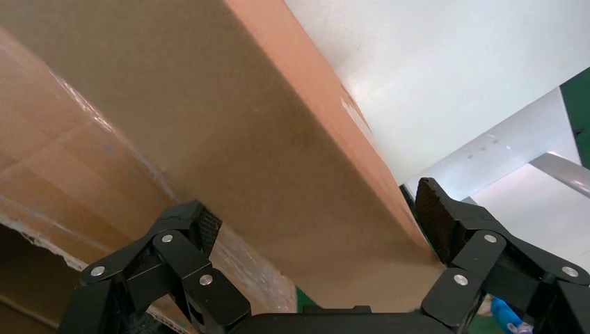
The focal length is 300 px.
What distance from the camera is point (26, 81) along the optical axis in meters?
0.20

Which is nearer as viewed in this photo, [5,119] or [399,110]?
[5,119]

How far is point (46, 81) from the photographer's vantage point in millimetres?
208

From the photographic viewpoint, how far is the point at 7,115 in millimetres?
172

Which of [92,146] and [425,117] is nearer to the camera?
[92,146]

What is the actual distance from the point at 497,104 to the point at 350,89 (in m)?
0.19

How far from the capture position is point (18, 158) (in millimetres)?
162

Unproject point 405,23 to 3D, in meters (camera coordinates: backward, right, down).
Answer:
(-0.313, 0.115, -0.154)

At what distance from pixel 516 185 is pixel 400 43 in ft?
2.25

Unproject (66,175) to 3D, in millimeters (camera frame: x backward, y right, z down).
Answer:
(-182, -139, 3)

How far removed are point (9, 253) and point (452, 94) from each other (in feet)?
1.92

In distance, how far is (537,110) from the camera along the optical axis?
29.69 inches

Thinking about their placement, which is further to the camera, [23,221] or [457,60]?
[457,60]

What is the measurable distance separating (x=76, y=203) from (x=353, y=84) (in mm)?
281

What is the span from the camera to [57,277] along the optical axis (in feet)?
1.33

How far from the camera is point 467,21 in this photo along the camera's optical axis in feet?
1.05

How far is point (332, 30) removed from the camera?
30.9 cm
